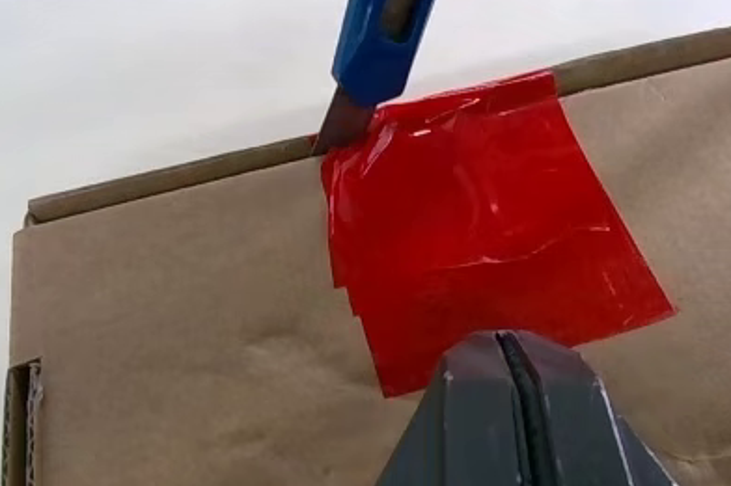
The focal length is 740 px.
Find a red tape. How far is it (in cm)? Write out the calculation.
Position in the image: (476, 218)
Opposite edges: (332, 267), (603, 191)
Apparent span = sqrt((603 - 332)^2 + (267 - 191)^2) = 281 px
Actual span ≈ 4.7 cm
Depth = focal length * actual span / apparent span = 740 * 4.7 / 281 = 12.4 cm
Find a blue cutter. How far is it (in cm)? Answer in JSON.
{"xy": [372, 27], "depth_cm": 11.8}
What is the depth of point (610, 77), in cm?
14.4
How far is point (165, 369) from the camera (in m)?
0.107
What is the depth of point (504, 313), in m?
0.113
